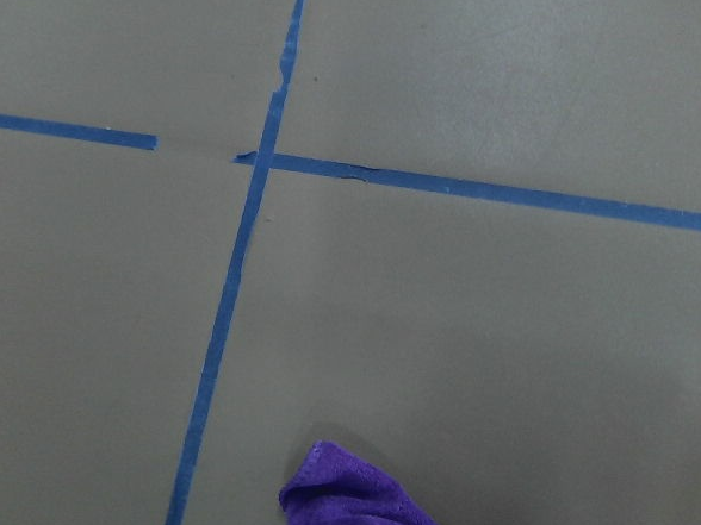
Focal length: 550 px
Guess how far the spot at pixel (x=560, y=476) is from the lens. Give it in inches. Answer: 11.1 inches
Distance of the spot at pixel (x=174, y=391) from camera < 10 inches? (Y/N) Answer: N
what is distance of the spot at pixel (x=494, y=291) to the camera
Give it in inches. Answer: 11.9 inches
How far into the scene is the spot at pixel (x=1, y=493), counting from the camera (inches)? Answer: 12.4 inches
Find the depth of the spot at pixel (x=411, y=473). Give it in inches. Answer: 11.4 inches
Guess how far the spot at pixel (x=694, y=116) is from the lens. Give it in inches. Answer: 12.2 inches
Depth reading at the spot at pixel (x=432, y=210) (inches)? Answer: 12.5 inches
